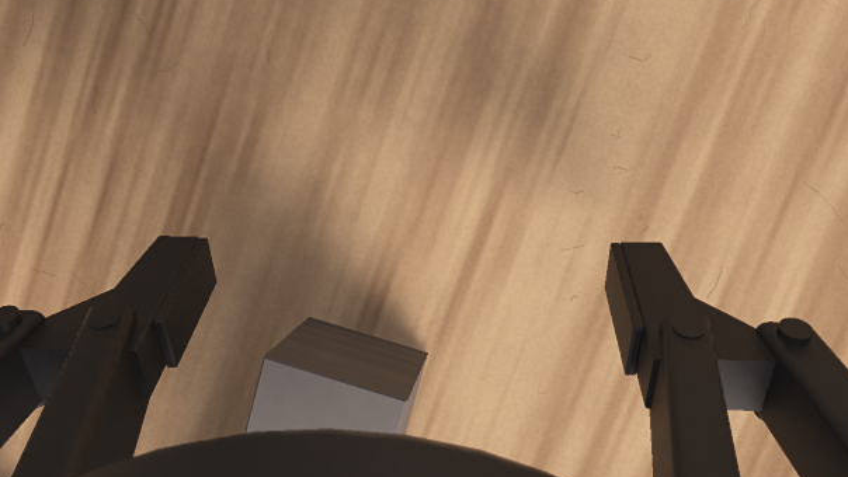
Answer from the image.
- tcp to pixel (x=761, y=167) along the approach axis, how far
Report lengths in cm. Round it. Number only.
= 2
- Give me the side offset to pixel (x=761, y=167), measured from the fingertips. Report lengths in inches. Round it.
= right 3
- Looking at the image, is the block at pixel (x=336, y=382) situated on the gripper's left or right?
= left
